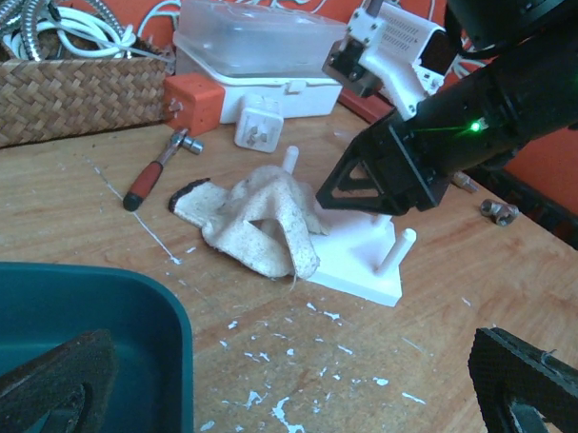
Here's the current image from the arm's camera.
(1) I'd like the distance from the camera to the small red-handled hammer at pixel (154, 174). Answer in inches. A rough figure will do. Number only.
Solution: 15
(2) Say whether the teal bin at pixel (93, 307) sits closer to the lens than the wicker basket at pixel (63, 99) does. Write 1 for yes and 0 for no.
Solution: 1
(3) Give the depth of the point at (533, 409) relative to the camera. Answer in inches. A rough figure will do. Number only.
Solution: 3
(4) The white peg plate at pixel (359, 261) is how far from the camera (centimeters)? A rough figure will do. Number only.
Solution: 37
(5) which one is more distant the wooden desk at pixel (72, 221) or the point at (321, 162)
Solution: point at (321, 162)
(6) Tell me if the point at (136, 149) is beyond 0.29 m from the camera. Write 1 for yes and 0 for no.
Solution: 1
